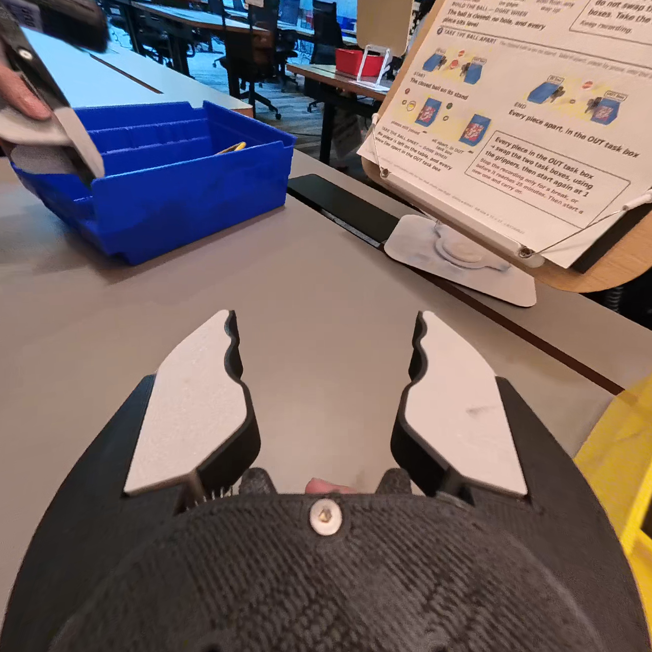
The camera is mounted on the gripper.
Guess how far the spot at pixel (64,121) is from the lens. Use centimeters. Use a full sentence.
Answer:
The distance from the camera to the spot at pixel (64,121) is 24.0 cm.
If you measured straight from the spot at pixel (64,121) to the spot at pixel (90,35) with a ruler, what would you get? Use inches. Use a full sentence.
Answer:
The direct distance between the spot at pixel (64,121) and the spot at pixel (90,35) works out to 4.7 in.
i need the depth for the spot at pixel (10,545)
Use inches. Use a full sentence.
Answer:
The spot at pixel (10,545) has a depth from the camera of 6.2 in.
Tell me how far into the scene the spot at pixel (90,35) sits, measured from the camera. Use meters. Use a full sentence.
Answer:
From the viewpoint of this photo, the spot at pixel (90,35) is 0.275 m away.
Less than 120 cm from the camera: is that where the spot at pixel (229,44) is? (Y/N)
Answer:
N
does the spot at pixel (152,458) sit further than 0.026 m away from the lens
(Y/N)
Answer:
Y
